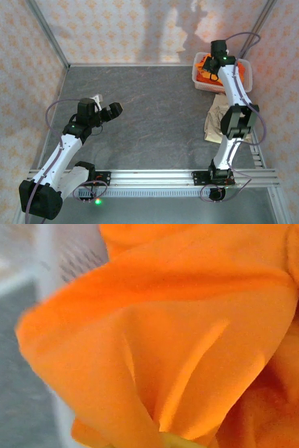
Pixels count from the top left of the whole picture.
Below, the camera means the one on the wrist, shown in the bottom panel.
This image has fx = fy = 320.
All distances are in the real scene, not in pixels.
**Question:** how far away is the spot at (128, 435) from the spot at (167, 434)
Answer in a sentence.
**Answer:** It comes to 0.6 in.

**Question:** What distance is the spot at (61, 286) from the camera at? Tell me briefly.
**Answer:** Depth: 10.2 in.

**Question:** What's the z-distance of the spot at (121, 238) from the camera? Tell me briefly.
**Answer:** Roughly 11.2 in from the viewpoint.

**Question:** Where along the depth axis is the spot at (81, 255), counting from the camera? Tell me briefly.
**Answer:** Maybe 11.4 in.

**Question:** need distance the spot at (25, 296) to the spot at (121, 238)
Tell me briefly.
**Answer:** About 6.3 in.

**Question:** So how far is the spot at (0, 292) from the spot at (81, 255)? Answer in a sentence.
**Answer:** I'd say 6.1 in.

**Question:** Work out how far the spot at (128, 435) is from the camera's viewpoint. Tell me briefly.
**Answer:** About 3.2 in from the camera.

